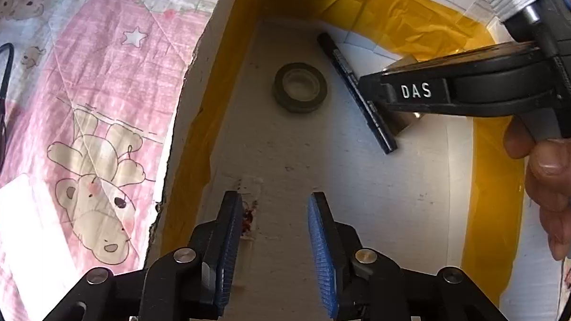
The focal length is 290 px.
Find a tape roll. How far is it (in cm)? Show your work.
Position in the image: (300, 89)
Opposite edges: (272, 87), (326, 87)
Apparent size = 326 - 272 = 54 px
Physical size ≈ 4.8 cm
Distance = focal length × physical size / apparent size = 290 × 4.8 / 54 = 25.8 cm
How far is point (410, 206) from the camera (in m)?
0.227
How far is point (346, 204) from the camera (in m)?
0.221
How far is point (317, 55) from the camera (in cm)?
27.5
